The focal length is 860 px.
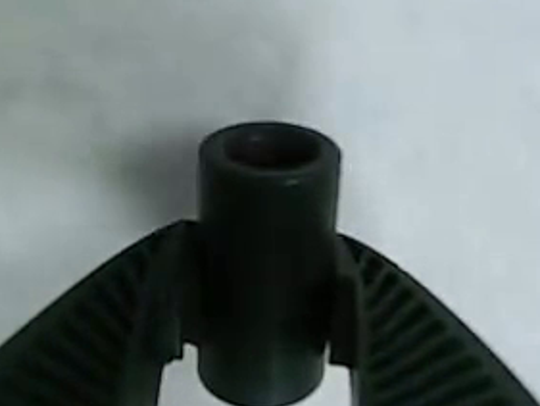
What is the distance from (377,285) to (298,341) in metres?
0.01

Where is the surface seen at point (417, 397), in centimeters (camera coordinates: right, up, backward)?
(1.6, -2.1, -9.5)

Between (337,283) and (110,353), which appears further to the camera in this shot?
(337,283)

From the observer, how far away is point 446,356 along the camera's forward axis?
0.10 metres

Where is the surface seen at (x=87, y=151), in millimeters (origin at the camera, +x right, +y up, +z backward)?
(-28, 8, -136)

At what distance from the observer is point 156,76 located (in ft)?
0.43

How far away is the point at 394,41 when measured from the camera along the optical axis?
0.421 feet

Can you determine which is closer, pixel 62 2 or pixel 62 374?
pixel 62 374

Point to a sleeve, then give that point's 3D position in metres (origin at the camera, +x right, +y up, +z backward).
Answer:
(270, 193), at (0.000, 0.001, -0.113)

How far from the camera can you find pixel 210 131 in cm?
13.4

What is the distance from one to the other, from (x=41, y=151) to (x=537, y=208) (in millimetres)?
79

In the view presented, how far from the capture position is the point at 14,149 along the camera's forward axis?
136 millimetres

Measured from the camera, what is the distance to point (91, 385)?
0.317ft

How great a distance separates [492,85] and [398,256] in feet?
0.10

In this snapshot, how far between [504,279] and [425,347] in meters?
0.04

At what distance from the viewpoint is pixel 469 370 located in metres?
0.10

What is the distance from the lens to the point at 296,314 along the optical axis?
0.12 meters
